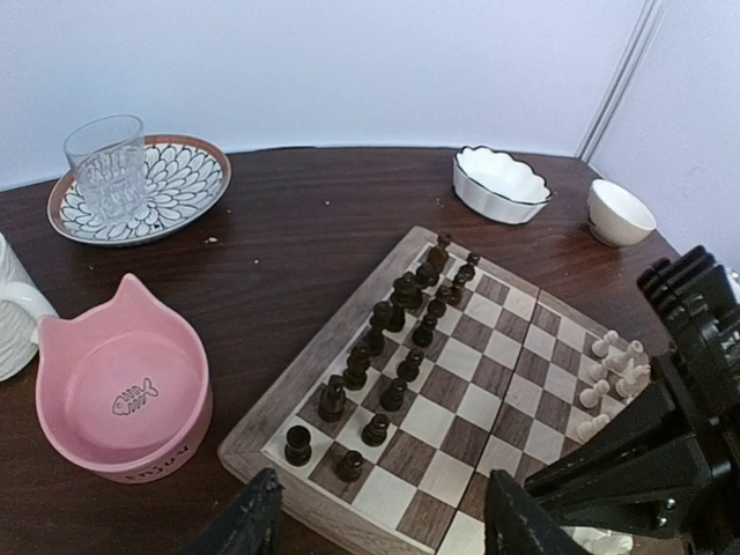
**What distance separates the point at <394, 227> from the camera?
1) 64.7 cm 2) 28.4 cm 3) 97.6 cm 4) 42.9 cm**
4)

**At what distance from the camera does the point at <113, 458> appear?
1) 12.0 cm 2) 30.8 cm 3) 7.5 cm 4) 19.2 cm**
4)

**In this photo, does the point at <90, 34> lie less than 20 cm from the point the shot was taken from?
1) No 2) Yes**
1)

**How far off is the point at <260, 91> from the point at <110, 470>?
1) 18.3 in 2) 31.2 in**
1)

